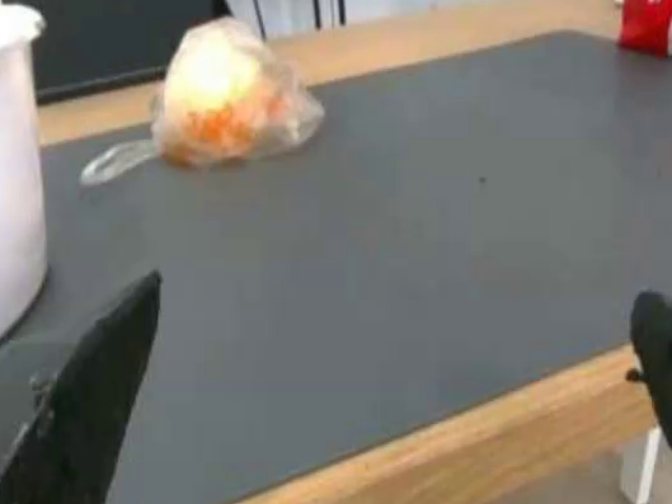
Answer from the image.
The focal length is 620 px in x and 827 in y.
Camera distance of the lump bag @ <226, 99>? Roughly is fine.
41 centimeters
Camera distance of the spot at <563, 56>? Roughly is fine.
57 centimeters
Camera distance of the spot at <377, 498>? Roughly is fine.
20 centimeters
Camera distance of the spot at <633, 494>? Roughly is fine.
122 centimeters
Camera distance of the spot at <614, 31>? Roughly is fine.
63 centimeters
Camera distance of the spot at <473, 236>? Roughly is fine.
31 centimeters
Depth to the spot at <370, 342>, please. Roughly is fine.
25 centimeters
